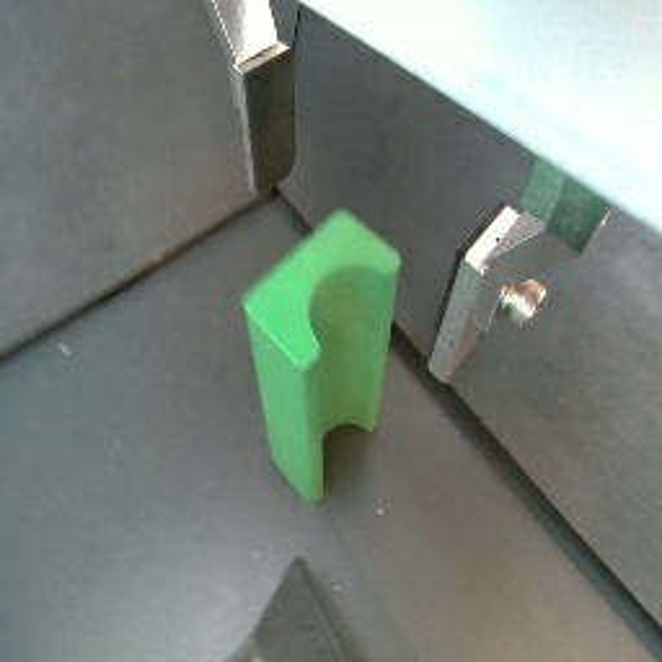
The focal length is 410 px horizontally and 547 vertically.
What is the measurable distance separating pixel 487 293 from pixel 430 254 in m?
0.146

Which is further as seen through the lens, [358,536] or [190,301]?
[190,301]

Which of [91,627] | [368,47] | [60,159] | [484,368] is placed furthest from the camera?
[368,47]

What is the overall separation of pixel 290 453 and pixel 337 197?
6.35 inches

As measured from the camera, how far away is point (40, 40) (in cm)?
26.4

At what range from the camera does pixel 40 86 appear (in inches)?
10.43

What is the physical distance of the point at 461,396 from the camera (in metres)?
0.239

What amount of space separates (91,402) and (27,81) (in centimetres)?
16.3

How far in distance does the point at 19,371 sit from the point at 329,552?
22.3cm

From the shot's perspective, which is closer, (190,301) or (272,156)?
(272,156)

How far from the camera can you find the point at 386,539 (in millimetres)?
213

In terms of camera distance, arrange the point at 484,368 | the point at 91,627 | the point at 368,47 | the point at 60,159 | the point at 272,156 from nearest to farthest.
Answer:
the point at 272,156
the point at 91,627
the point at 484,368
the point at 60,159
the point at 368,47

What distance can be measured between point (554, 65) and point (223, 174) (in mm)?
291

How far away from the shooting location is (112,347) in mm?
275

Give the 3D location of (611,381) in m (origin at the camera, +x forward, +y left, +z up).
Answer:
(0.199, -0.143, -0.018)

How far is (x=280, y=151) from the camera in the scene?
175 mm

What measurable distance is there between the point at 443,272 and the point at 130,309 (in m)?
0.218

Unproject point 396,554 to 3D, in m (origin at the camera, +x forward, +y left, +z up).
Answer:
(0.209, -0.038, -0.086)

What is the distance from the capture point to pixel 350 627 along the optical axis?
193 mm

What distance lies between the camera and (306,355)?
146 mm

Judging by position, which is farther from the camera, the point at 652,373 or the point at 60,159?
the point at 60,159

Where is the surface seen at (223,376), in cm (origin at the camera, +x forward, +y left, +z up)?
(26.3, 6.4, -2.1)

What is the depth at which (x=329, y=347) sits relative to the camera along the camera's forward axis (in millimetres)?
199
